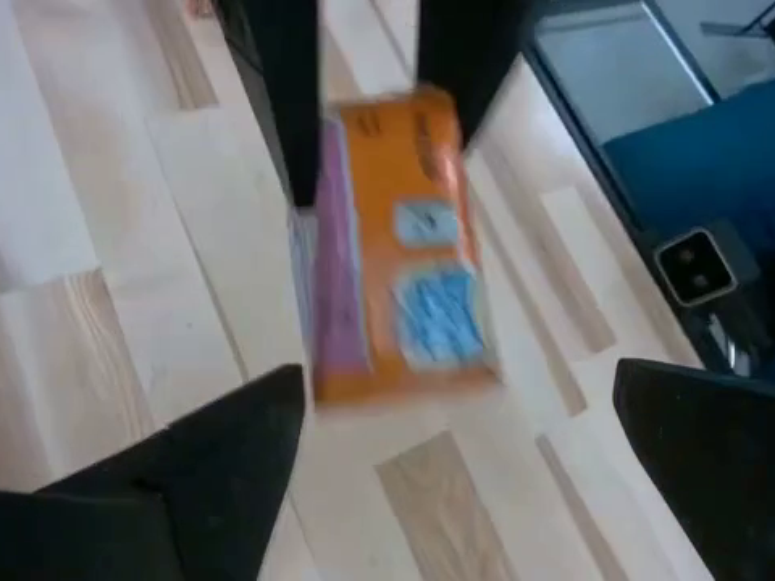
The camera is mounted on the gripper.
gripper-frame in-plane TCP move to the box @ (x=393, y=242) (centimeters) ... 1 left, 3 up
